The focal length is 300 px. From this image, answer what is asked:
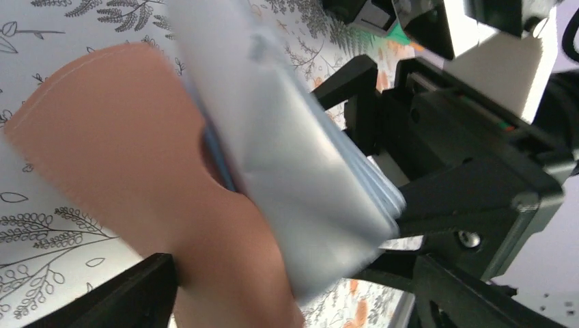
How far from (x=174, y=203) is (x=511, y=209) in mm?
99

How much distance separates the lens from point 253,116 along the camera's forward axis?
0.272 ft

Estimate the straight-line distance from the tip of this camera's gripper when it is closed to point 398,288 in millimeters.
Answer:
50

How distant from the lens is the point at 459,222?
91 mm

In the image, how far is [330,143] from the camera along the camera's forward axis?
0.082 metres

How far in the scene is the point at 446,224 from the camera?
0.303 feet

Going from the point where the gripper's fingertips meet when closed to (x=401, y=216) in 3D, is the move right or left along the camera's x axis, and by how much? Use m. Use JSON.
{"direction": "right", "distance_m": 0.034}

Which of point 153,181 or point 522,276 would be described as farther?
point 522,276

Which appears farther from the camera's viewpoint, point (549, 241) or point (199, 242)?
point (549, 241)

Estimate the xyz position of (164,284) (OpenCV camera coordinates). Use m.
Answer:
(-0.038, 0.036, 0.088)

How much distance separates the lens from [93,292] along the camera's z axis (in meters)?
0.065

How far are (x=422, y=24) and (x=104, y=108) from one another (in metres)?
0.124

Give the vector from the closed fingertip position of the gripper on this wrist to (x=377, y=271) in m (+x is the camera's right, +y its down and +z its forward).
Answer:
(0.033, 0.009, 0.022)

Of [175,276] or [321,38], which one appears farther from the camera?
[321,38]

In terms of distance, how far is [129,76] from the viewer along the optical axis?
9.0cm

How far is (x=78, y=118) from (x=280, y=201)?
0.067 m

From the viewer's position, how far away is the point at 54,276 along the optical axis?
10.7 cm

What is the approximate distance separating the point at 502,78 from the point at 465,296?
0.093 metres

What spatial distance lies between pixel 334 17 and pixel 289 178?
11.55 inches

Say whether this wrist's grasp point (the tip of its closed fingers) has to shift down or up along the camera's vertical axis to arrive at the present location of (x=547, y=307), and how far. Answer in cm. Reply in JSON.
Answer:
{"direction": "down", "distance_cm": 15.7}

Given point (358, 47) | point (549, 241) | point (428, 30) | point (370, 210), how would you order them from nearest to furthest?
point (370, 210)
point (428, 30)
point (358, 47)
point (549, 241)

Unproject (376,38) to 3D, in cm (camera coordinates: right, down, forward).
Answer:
(12.8, -18.6, 44.0)

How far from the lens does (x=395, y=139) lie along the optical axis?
171 mm

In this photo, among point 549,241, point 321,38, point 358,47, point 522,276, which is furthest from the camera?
point 522,276

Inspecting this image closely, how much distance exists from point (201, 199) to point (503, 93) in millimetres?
125

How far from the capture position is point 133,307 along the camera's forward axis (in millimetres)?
72

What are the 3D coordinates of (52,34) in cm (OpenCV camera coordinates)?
(-9.2, -5.0, 11.3)
